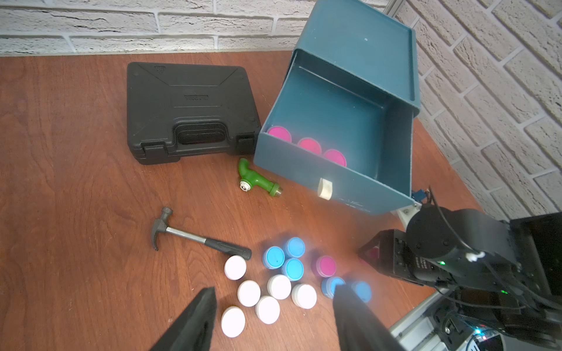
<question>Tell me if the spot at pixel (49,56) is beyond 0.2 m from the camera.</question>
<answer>Yes.</answer>
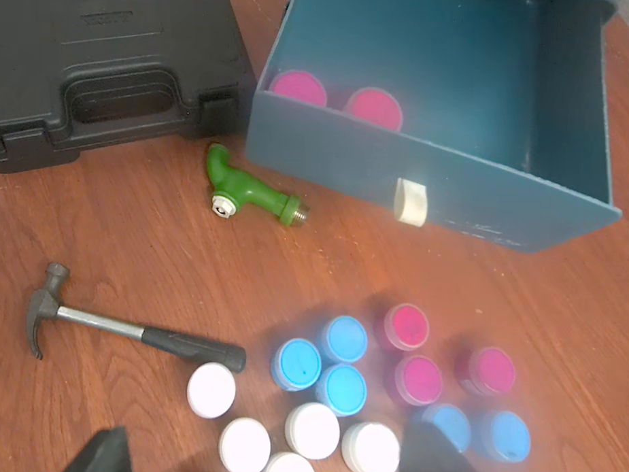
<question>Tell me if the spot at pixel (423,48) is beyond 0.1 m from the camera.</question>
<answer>Yes.</answer>
